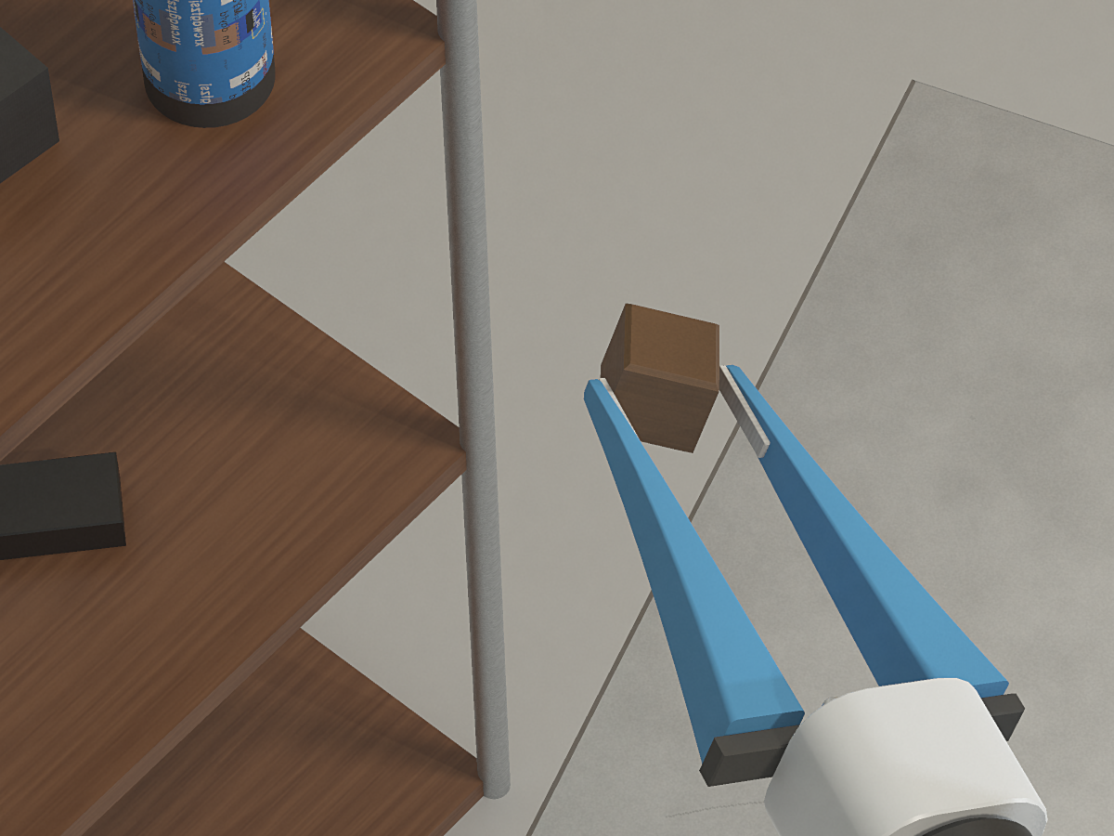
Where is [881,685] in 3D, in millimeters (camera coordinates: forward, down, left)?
(1178, 66, -80)

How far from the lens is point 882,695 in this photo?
1.13m

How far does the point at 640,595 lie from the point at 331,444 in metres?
0.35

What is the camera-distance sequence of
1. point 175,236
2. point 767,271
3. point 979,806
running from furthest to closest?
point 767,271 > point 175,236 > point 979,806

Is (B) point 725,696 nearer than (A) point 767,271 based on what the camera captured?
Yes

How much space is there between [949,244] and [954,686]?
0.34 m

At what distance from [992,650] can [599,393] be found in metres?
0.21

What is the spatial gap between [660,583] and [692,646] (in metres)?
0.03

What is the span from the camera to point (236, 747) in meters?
2.41

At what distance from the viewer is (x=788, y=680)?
4.489ft

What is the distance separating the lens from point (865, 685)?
1.37 meters

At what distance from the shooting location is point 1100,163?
1.48 m

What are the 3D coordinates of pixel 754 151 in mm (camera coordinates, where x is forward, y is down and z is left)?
(2647, -147, -109)

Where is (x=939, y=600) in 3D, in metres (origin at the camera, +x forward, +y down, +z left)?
(1.383, 0.053, -0.110)

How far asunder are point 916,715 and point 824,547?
0.263ft

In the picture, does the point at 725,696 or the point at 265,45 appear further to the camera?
the point at 265,45

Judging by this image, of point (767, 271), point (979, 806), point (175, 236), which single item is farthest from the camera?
point (767, 271)

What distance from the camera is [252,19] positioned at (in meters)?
1.87

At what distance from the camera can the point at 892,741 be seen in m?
1.12

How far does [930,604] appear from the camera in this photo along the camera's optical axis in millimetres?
1177

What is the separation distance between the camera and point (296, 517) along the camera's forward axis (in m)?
2.15

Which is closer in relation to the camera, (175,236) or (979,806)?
(979,806)

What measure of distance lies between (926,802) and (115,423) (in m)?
1.11
